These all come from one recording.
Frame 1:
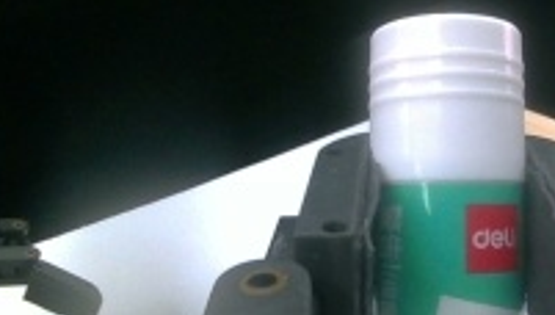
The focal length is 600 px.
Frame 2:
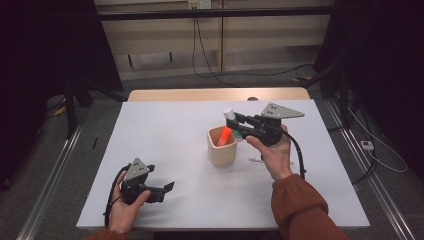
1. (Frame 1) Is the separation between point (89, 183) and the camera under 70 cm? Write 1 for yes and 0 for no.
0
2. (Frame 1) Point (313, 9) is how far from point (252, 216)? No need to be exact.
72 cm.
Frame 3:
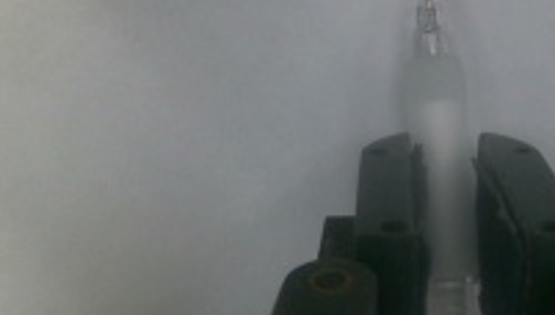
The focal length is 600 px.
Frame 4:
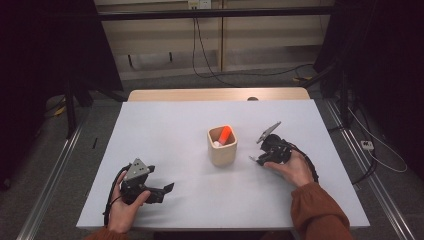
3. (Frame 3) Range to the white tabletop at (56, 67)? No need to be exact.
13 cm.
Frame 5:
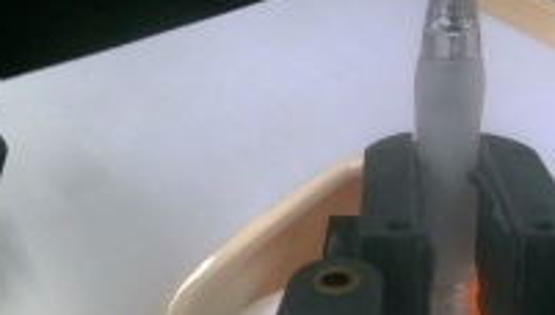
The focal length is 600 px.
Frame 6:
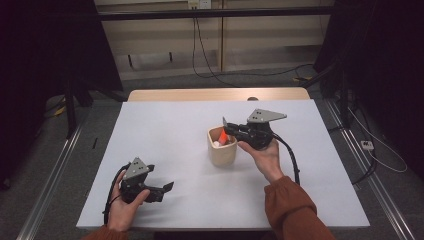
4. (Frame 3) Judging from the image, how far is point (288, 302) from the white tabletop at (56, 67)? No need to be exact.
8 cm.
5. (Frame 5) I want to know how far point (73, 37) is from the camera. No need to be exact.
92 cm.
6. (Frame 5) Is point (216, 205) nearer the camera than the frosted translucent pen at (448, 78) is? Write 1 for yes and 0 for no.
0
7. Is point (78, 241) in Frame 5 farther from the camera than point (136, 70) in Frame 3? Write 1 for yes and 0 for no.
1
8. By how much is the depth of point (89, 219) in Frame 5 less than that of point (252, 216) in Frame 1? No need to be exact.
15 cm.
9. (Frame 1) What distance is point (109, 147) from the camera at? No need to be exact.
108 cm.
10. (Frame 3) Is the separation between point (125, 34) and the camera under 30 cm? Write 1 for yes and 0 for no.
1
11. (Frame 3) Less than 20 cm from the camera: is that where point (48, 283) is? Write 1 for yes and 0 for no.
1
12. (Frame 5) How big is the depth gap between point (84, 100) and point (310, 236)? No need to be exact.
28 cm.
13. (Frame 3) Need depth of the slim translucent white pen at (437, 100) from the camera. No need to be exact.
9 cm.
